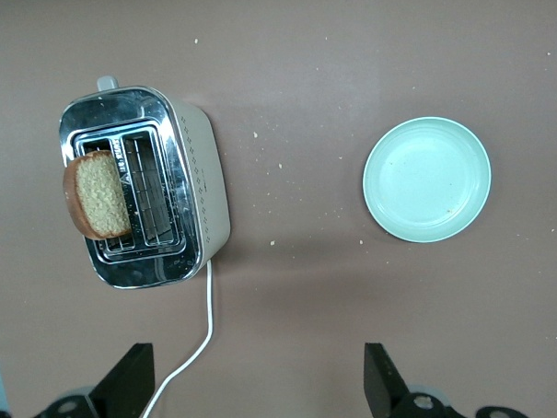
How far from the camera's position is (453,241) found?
59.2 centimetres

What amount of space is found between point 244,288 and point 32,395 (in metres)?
0.498

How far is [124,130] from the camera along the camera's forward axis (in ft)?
1.406

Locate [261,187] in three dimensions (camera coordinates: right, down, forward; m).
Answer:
(-0.028, -0.036, 0.607)

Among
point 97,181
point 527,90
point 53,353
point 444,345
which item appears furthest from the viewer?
point 53,353

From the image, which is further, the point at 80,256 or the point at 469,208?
the point at 80,256

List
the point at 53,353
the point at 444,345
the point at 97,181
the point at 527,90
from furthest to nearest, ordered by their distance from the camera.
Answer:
the point at 53,353
the point at 444,345
the point at 527,90
the point at 97,181

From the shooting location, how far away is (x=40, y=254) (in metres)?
0.662

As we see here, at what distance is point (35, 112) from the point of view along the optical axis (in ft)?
2.041

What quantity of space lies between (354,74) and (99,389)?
557 millimetres

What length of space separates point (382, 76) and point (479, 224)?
28.9 cm

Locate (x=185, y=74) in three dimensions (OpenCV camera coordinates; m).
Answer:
(-0.153, -0.221, 0.590)

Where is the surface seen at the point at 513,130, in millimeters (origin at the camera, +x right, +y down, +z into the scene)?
(372, -124, 558)

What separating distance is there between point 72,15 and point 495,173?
738mm

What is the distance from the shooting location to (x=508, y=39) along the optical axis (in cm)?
53.9

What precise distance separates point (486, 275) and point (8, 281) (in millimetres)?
871

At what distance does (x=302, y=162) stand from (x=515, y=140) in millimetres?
339

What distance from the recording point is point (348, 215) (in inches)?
23.66

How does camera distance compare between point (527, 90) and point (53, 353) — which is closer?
point (527, 90)

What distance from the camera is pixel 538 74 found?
1.781 feet

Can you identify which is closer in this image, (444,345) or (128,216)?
(128,216)

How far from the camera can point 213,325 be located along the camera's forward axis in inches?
25.65

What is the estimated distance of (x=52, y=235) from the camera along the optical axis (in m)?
0.654
